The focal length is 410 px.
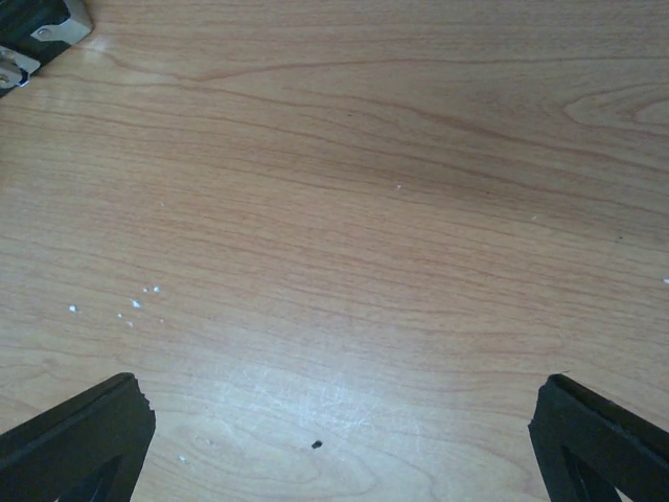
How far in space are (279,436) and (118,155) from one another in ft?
0.553

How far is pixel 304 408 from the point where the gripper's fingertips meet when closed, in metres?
0.117

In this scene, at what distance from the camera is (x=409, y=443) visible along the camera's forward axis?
19.2cm

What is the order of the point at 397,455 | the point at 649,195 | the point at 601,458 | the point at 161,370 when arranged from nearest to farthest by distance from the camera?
1. the point at 601,458
2. the point at 649,195
3. the point at 397,455
4. the point at 161,370

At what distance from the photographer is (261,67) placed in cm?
19.4

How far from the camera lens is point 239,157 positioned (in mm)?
200

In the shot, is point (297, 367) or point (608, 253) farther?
point (297, 367)

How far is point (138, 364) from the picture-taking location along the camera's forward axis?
0.222 metres

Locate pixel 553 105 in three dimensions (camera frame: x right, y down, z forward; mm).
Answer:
(91, -60, 169)

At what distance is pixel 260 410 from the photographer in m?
0.208

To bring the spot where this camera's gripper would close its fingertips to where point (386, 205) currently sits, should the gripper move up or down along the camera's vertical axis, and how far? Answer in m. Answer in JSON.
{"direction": "up", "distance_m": 0.054}

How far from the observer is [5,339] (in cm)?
24.1

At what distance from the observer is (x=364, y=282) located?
0.192 m

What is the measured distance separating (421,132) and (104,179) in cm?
16.7

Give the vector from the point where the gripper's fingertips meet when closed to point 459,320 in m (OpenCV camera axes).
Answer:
(0.055, -0.002, 0.089)

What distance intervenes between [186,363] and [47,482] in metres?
0.158

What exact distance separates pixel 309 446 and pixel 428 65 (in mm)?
188

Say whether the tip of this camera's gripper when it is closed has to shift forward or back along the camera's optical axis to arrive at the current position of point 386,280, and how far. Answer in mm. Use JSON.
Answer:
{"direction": "forward", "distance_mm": 94}

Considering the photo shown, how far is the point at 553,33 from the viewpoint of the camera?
16.6 centimetres

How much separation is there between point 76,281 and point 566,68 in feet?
0.864

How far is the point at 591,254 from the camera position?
0.557ft

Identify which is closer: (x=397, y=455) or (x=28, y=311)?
(x=397, y=455)

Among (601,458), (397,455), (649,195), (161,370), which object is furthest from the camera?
(161,370)

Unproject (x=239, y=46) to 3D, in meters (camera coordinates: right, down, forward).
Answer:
(-0.046, -0.098, 0.196)

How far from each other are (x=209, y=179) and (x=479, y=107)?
5.15 inches

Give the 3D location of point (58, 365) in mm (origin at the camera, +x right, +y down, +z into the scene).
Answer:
(-160, 66, 234)

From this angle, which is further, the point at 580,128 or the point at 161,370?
the point at 161,370
